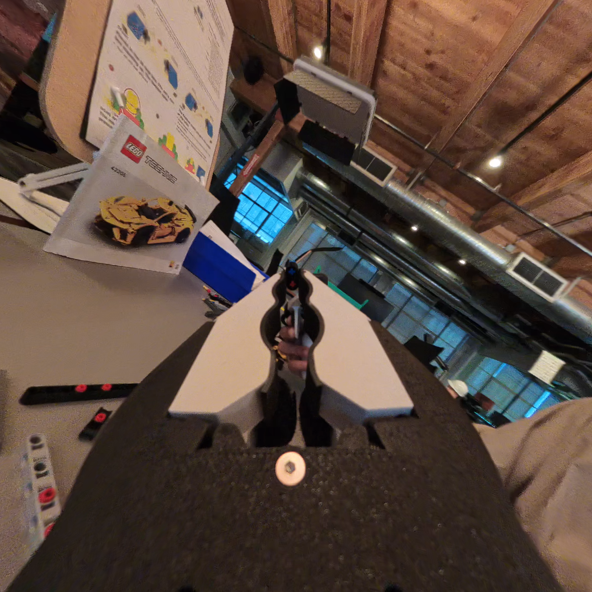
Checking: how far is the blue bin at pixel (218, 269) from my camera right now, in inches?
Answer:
25.5in
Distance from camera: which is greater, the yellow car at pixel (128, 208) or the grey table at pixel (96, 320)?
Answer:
the yellow car
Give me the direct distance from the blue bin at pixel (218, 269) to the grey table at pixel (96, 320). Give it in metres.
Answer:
0.409m
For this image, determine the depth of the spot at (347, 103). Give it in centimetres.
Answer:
71.4cm
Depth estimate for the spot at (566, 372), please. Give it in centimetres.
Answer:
458.1cm
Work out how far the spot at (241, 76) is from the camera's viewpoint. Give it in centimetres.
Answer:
447.9cm
